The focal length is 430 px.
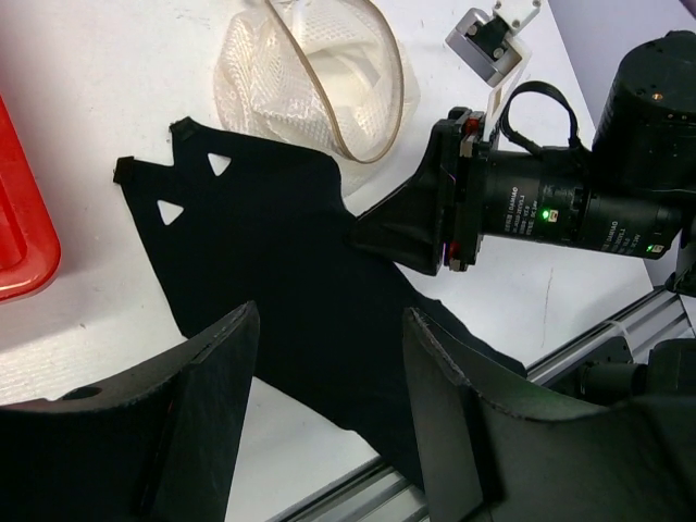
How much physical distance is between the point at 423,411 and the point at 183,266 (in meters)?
0.237

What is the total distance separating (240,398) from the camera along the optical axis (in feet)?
0.418

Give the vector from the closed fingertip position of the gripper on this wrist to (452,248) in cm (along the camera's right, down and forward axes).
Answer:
(7.6, -2.8, 13.0)

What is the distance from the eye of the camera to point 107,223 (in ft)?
0.929

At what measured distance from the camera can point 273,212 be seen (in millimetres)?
343

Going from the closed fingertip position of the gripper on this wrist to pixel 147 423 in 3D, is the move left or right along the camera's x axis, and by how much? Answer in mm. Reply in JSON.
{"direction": "left", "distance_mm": 27}

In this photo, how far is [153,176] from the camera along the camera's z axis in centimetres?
30.4

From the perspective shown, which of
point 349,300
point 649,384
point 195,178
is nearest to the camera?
point 195,178

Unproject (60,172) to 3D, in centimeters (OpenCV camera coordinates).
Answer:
(-18.7, -6.0, 27.6)

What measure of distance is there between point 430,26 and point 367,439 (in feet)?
1.476

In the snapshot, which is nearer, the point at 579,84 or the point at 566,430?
the point at 566,430

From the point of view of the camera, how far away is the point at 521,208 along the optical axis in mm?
256

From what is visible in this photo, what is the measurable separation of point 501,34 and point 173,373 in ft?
0.802

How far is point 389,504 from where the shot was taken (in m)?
0.340

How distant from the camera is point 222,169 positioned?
0.330 metres

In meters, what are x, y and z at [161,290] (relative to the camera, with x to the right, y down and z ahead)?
(-0.127, 0.019, 0.291)

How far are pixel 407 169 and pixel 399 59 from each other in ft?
0.343

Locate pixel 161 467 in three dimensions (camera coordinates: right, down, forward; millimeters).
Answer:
(-32, 36, 74)

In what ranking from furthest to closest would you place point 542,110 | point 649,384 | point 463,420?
point 542,110 > point 649,384 > point 463,420

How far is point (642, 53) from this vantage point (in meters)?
0.193

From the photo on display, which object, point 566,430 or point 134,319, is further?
point 134,319

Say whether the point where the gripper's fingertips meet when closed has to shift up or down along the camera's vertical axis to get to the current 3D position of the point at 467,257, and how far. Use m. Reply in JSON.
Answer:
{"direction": "up", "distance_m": 0.022}

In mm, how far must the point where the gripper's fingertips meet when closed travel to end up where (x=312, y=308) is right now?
195

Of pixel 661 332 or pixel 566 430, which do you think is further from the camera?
pixel 661 332

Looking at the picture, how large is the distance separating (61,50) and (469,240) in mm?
306

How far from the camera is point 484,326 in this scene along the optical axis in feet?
1.419

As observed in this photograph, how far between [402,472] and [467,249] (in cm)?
19.9
